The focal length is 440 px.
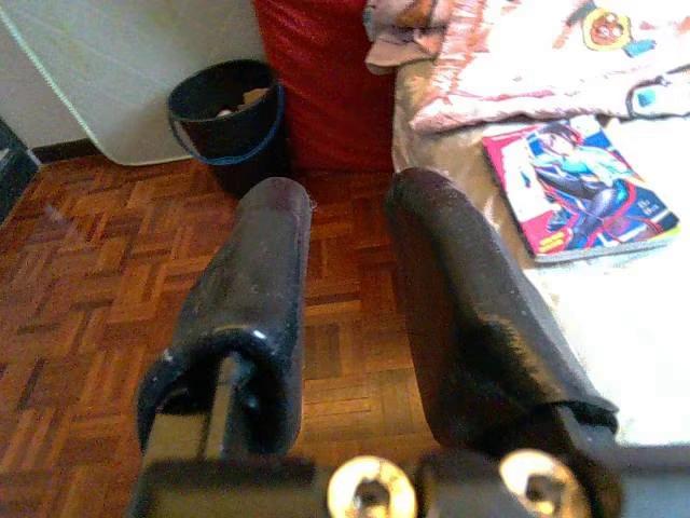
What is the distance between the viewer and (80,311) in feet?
3.61

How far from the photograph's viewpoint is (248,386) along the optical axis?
0.240 feet

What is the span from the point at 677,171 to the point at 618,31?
0.27m

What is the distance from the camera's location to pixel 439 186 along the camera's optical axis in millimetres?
81

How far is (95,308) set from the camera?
3.602 ft

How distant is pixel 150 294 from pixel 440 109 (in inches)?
32.93

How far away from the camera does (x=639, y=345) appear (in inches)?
14.98

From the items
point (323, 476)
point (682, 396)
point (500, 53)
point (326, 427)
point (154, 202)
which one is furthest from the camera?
point (154, 202)

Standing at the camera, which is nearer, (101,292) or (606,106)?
(606,106)

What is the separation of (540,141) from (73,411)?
1028mm

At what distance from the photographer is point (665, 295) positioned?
0.41 m

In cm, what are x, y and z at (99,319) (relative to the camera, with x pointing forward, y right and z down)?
(106.9, -60.0, 16.3)

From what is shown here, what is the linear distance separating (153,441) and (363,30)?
1055 mm

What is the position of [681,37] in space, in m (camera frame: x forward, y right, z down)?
(0.586, 0.460, -0.293)

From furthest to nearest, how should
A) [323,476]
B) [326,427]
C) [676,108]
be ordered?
[326,427], [676,108], [323,476]

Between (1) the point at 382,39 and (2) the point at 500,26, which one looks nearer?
(2) the point at 500,26

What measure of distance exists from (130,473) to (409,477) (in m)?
0.95

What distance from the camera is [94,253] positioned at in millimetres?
1233

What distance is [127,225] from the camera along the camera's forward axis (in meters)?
1.28

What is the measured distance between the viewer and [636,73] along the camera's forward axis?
58.0 cm

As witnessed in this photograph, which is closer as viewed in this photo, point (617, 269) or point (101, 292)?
point (617, 269)

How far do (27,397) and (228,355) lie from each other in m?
1.17

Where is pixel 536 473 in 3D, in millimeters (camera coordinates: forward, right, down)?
(60, 27, 30)
